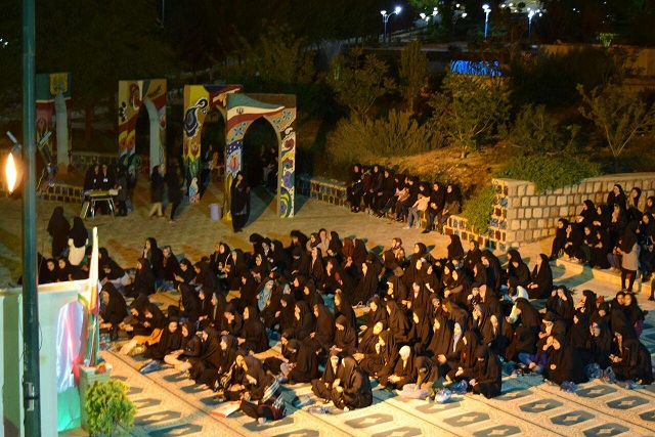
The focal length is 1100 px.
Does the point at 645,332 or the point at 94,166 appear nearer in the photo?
the point at 645,332

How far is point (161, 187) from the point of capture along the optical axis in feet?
79.4

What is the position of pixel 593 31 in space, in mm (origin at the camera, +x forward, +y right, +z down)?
(45781, 11081, -7814)

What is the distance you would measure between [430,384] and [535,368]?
165 cm

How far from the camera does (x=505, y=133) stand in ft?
87.4

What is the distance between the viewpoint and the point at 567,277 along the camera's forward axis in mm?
20016

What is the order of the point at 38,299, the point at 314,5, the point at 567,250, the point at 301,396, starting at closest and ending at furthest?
the point at 38,299
the point at 301,396
the point at 567,250
the point at 314,5

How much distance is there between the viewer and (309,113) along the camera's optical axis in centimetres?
3425

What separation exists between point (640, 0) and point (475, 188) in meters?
30.0

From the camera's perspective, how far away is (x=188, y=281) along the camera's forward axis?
60.8 feet

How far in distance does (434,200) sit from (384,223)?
62.6 inches

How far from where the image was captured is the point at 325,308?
15.7 meters

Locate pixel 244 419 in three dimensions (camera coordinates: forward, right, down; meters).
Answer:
(13.28, -1.01, 2.43)

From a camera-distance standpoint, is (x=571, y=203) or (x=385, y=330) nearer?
(x=385, y=330)

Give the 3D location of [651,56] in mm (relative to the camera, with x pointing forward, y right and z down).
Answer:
(34188, 10092, -5038)

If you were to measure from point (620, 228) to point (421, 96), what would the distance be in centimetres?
1452

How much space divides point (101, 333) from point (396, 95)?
67.2 ft

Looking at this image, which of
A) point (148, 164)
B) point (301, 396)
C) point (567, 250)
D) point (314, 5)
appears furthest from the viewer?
point (314, 5)

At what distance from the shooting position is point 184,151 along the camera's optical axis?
26.0 metres

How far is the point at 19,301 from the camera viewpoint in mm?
11312

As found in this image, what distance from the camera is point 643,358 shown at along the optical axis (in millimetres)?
14516

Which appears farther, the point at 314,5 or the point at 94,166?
the point at 314,5

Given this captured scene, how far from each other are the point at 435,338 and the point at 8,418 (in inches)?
234
